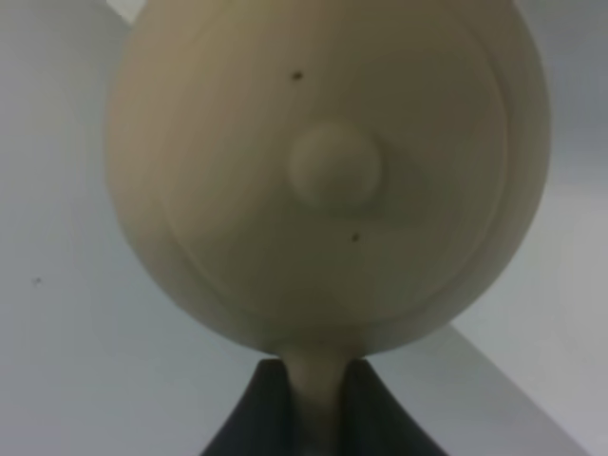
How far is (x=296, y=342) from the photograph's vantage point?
10.8 centimetres

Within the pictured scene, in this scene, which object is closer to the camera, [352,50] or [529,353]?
[352,50]

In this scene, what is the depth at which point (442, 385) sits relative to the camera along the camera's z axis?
11.36 inches

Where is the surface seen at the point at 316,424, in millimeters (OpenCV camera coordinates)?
(2, 35, 103)

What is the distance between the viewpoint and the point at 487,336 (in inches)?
11.37

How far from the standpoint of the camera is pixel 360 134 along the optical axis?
95mm

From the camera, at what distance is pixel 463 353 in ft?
0.96

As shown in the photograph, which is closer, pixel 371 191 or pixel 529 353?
pixel 371 191

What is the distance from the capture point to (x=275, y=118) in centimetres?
9.4

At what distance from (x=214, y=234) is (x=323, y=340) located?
0.03 m

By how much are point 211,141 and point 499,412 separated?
0.25 meters

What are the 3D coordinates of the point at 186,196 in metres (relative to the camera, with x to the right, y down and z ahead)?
(-0.020, -0.005, 0.099)

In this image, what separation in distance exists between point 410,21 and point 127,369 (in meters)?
0.21

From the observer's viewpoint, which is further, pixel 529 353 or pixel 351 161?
pixel 529 353

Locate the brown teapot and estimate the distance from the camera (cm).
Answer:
(328, 170), 9.6 cm

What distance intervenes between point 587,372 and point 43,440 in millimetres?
245

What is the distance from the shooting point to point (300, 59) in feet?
0.30

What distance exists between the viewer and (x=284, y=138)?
0.10m
